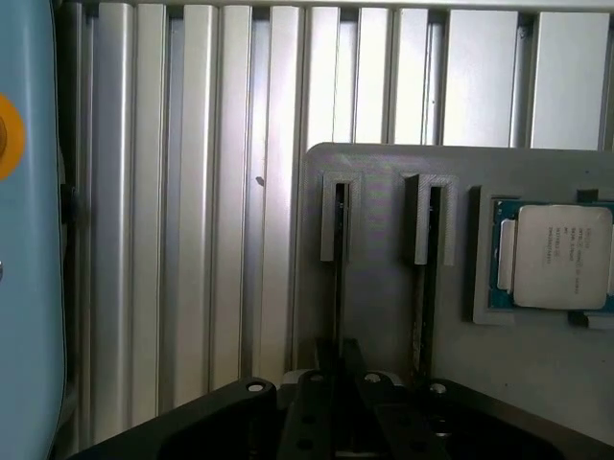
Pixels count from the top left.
Along the viewing direction, how far away is the grey slotted holder seen at (383, 306)?
6.6 inches
Depth reading at the pale-blue cover seen at (28, 288)?
5.5 inches
Does the thin dark-green ram stick seen at (338, 288) fall at a range of less than 20 inches from the camera? Return a boolean.
true
Can you tell how far pixel (313, 247) is from the camera?
6.7 inches
Would you say pixel (468, 402) lies more than 9.1 inches from where the camera is? Return a boolean.
false
Give the depth of pixel (198, 188) relative to the camera.
7.0 inches
distance from camera to pixel (204, 241)?
7.1 inches
